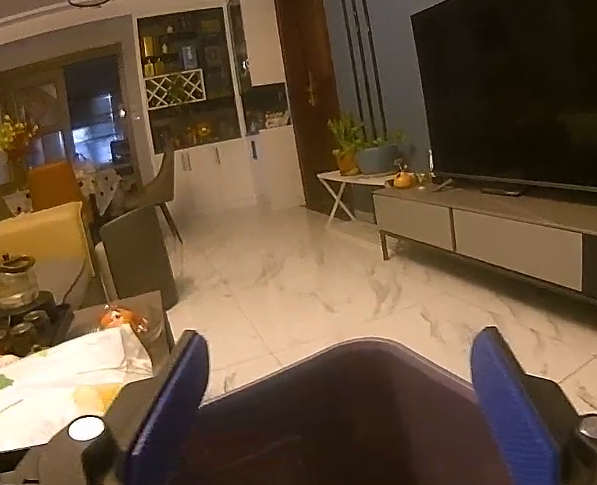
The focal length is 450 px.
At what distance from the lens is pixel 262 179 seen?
4622mm

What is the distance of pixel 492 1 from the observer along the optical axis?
147.2 cm

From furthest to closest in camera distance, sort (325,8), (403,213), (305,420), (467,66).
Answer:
(325,8)
(403,213)
(467,66)
(305,420)

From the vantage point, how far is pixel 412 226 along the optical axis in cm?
203.0

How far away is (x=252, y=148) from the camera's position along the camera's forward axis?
4685 mm

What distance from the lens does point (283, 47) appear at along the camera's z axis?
13.731ft

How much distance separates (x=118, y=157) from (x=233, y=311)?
3211 millimetres

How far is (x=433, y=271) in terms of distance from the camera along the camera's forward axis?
6.833ft

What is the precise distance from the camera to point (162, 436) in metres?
0.09

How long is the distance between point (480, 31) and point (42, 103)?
14.660 feet

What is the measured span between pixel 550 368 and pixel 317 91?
3.14 meters

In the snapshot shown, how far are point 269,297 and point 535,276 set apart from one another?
1.25 m

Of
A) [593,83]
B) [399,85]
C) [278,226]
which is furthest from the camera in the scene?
[278,226]

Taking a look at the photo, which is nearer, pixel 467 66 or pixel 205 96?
pixel 467 66

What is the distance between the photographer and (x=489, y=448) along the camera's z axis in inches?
9.19

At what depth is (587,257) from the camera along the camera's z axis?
1.12 metres

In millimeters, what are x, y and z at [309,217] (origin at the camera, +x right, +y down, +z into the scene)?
(94, -208, 3801)

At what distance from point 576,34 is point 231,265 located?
91.35 inches

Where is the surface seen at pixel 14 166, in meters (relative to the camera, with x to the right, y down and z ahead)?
(-2.928, -0.743, 3.949)

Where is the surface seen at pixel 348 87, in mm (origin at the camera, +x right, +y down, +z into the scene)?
(348, -1114, 3114)

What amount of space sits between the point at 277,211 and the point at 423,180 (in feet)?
7.14

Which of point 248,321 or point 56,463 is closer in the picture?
point 56,463

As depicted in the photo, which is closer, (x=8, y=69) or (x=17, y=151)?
(x=17, y=151)
